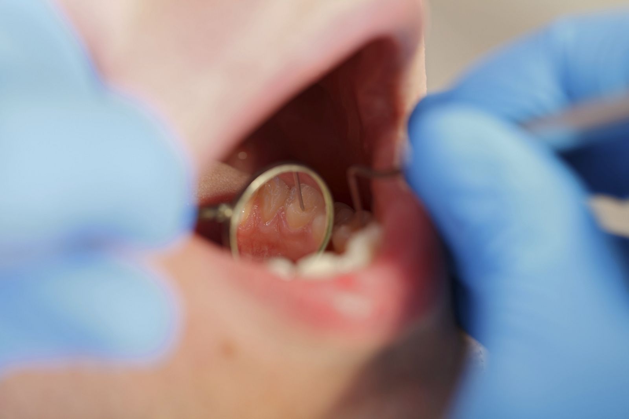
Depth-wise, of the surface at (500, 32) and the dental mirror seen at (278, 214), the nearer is the dental mirror seen at (278, 214).
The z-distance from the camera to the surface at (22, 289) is 13.7 cm.
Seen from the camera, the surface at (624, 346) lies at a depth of 14.7 cm.
